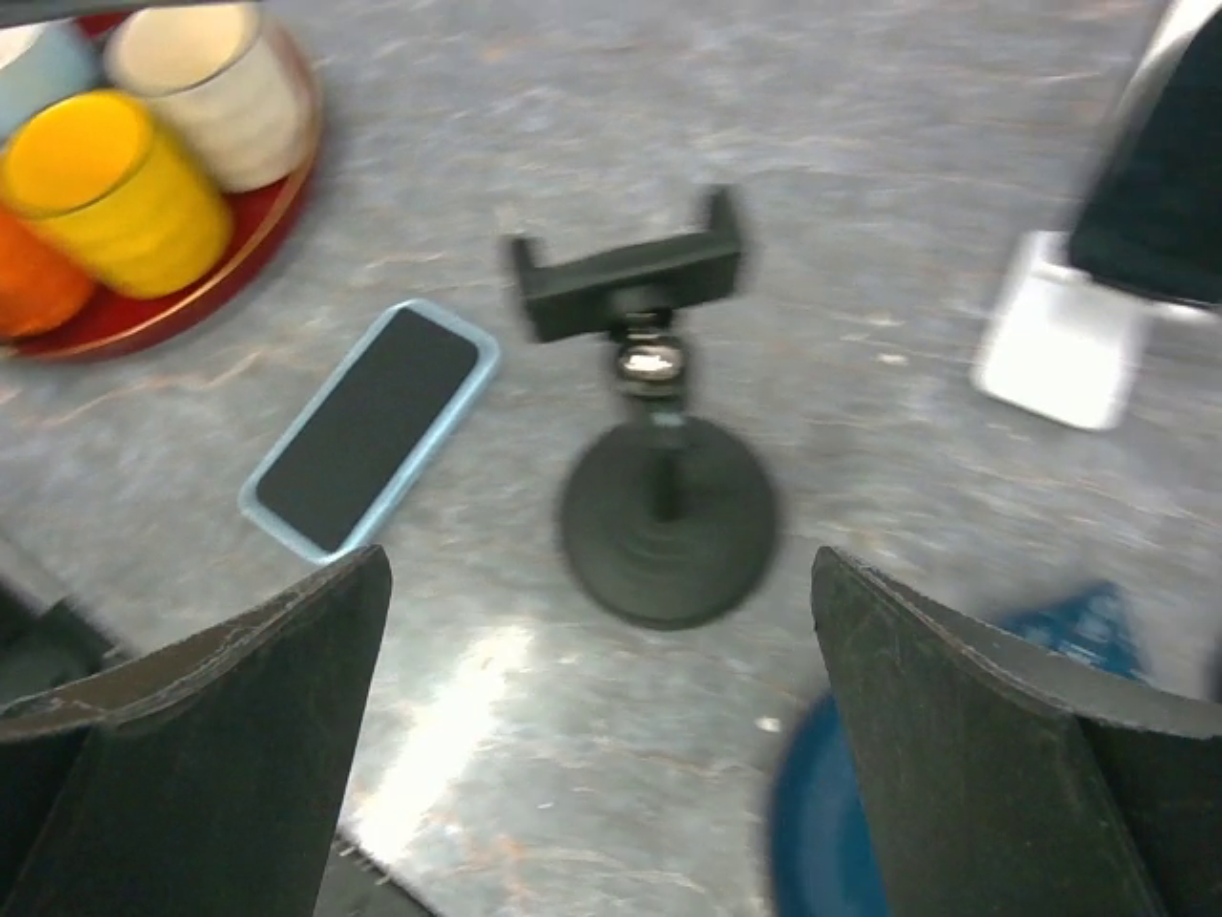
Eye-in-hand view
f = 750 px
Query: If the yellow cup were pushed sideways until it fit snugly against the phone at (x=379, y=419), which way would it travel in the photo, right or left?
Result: Right.
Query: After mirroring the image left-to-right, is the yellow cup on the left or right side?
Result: Right.
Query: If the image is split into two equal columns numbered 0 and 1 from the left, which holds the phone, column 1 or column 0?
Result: Column 0.
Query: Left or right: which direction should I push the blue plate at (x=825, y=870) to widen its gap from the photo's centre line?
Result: Right.
